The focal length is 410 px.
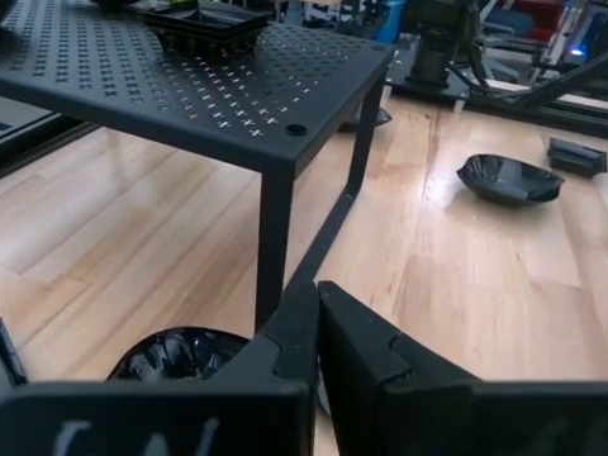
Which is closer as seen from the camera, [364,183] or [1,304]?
[1,304]

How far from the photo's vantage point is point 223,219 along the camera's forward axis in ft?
1.168

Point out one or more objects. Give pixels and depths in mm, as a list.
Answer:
- rounded plate (179, 355): 201 mm

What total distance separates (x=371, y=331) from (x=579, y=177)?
1.708ft

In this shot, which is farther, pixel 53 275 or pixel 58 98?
pixel 53 275

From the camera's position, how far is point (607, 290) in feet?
1.106

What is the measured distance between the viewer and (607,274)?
1.160 feet

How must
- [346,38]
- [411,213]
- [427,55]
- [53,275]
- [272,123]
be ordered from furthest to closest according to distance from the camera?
[427,55]
[411,213]
[346,38]
[53,275]
[272,123]

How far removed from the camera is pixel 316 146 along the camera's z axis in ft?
0.621

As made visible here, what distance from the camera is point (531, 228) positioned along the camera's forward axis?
1.300 feet

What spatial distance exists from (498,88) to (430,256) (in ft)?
1.421

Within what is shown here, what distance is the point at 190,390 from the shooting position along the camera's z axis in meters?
0.034

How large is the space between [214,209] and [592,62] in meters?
0.558

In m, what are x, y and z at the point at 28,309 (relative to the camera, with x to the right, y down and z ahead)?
(-0.181, 0.054, 0.257)

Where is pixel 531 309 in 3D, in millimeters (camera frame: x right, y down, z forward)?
(167, 61, 310)

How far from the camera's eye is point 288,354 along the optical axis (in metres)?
0.066

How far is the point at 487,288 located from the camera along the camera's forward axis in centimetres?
32.3

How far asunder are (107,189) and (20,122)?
0.145 m
